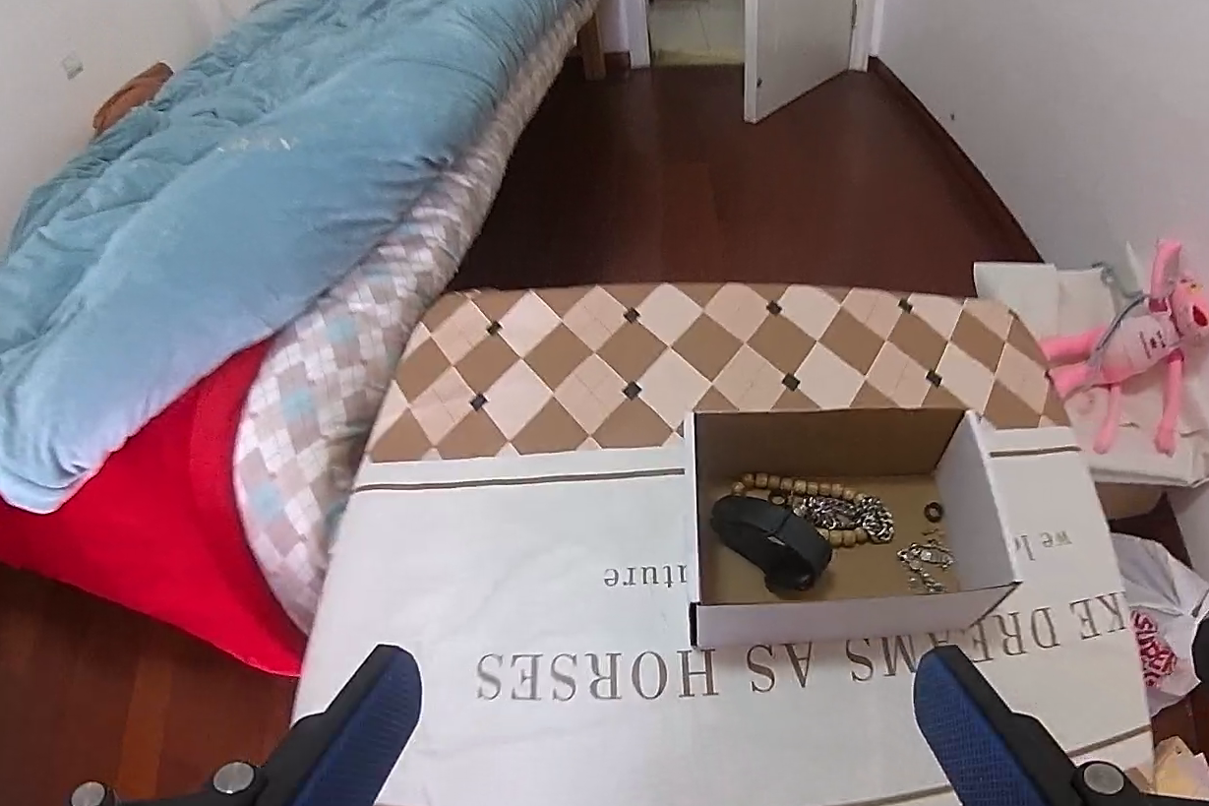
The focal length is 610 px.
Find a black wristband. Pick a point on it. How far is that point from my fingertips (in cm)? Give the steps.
Where the fingertips would meet: pixel (663, 631), depth ≈ 13.1 cm
Black wristband: pixel (759, 531), depth ≈ 33.5 cm
Forward = object depth − fingertip depth = 33.5 − 13.1 = 20.4 cm
Right of the fingertips ≈ 5.4 cm
Down from the fingertips ≈ -0.3 cm
Total distance = √(forward² + right² + down²) = √(20.4² + 5.4² + (-0.3)²) = 21.1 cm
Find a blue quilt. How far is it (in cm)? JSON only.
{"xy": [273, 162], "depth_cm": 42.5}
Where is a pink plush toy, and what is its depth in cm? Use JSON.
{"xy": [1170, 318], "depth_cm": 64.8}
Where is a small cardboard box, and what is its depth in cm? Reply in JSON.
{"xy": [913, 460], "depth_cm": 38.8}
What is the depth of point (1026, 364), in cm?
45.7
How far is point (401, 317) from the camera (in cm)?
55.1
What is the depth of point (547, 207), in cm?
140.5
